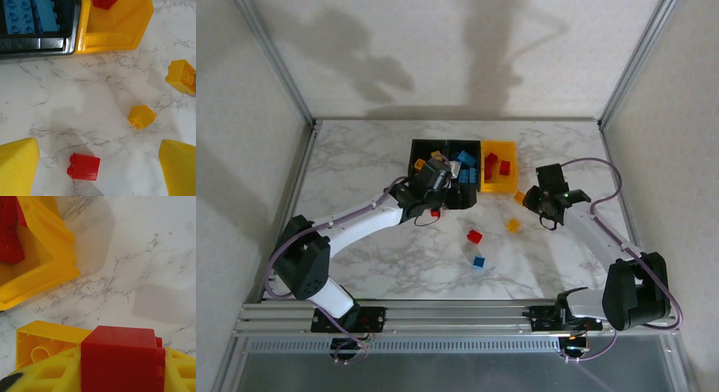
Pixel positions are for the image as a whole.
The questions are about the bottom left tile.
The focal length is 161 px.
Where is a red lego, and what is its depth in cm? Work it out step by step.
Location: (120, 352)
Opposite edges: (81, 359), (164, 359)
Span in the image = 164 - 81 = 83 px
Real span: about 3.9 cm
Depth = focal length * real span / span in the image = 161 * 3.9 / 83 = 7.6 cm
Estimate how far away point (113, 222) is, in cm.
19.8
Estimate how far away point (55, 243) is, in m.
0.165
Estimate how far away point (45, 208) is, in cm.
15.9
